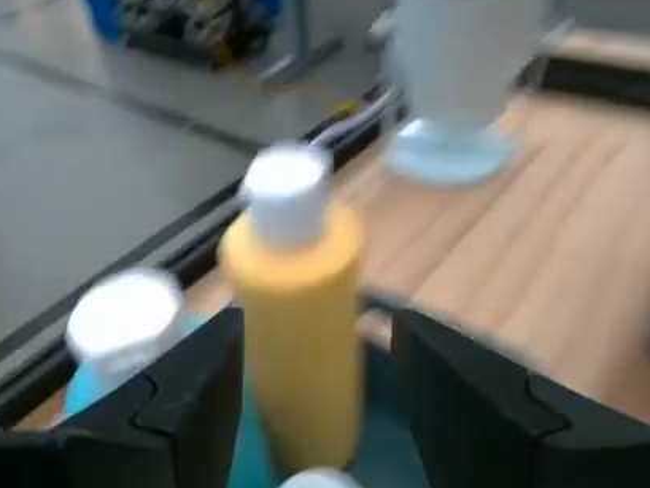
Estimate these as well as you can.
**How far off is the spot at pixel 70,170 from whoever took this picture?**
Depth: 2072 millimeters.

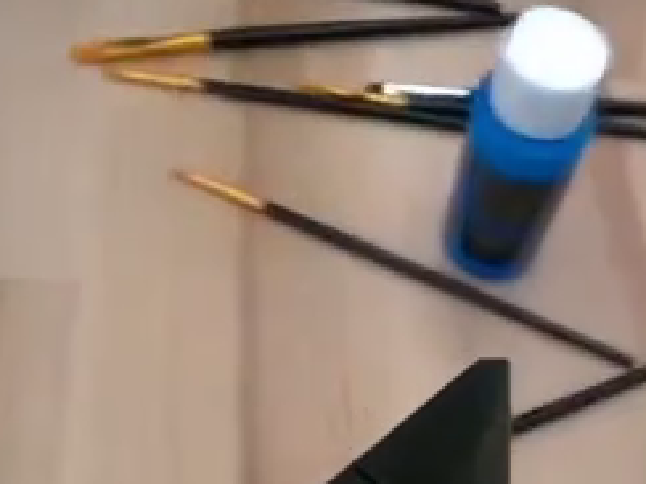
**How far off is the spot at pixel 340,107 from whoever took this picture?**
Depth: 308 millimeters.

